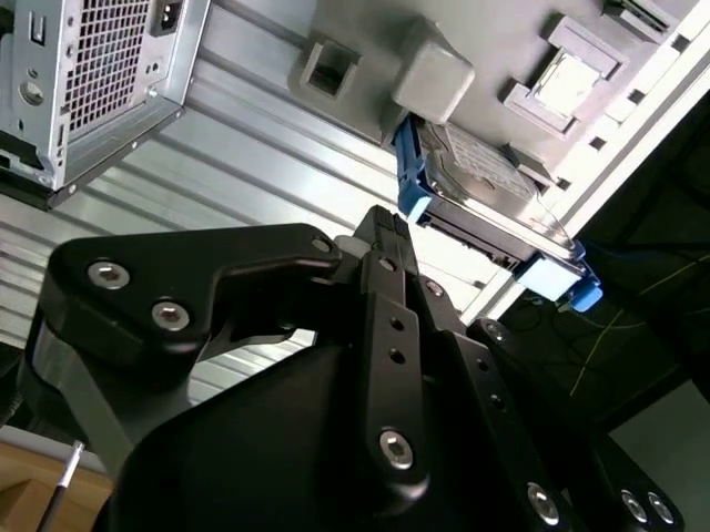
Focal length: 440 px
Is the camera closer to pixel (429, 272) than to pixel (300, 489)? No.
Could you estimate how far pixel (693, 194) is from the camera? ~108.1 cm.
Check whether the distance from the camera to pixel (355, 207) is below 60 cm. Yes.
Depth of pixel (305, 84) from the viewer? ~28.7 cm.
Estimate the depth separation of pixel (635, 248) relative to pixel (482, 277). ~72.9 cm.
Find the real distance, not the image one, between pixel (482, 277) and pixel (429, 272). ~5.0 cm.
